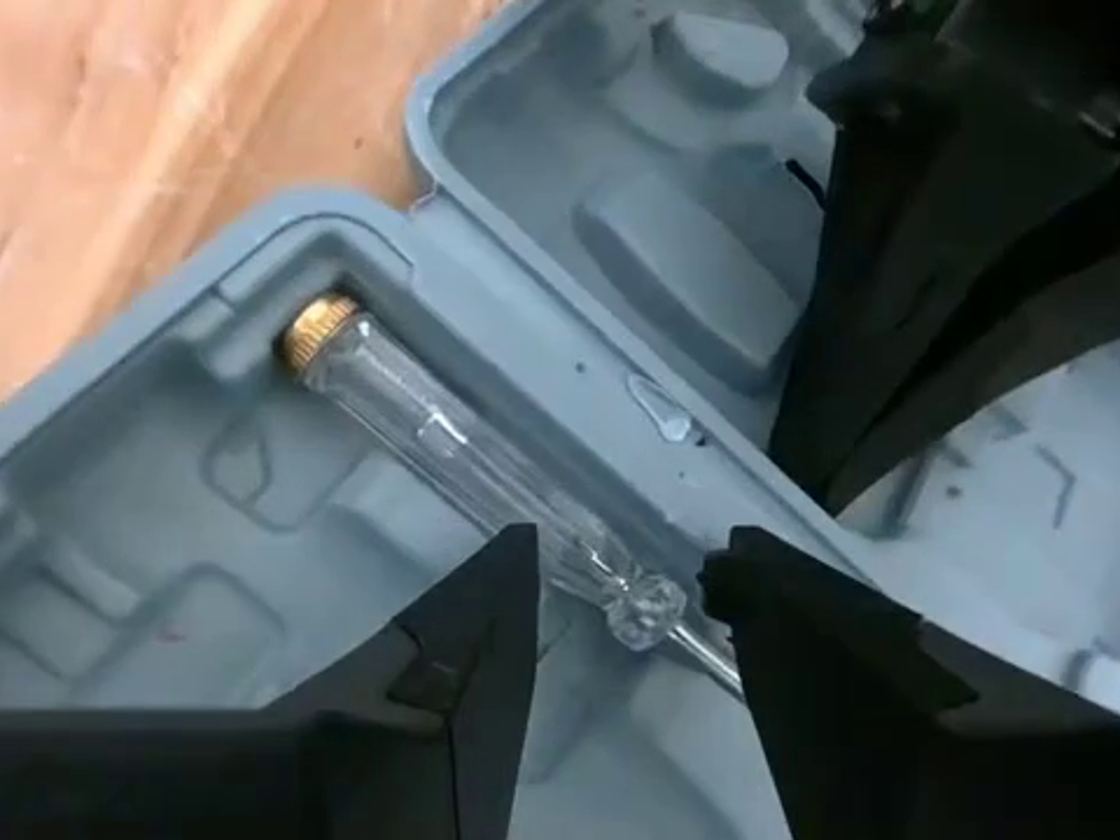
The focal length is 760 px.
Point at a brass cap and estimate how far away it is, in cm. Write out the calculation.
Location: (330, 311)
Opposite edges: (287, 359), (342, 295)
Span in the image = sqrt((342 - 287)**2 + (359 - 295)**2) = 84 px
Real span ~ 1.3 cm
Depth = focal length * real span / span in the image = 760 * 1.3 / 84 = 11.8 cm
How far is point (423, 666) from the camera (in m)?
0.065
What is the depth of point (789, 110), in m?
0.170
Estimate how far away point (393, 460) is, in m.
0.119
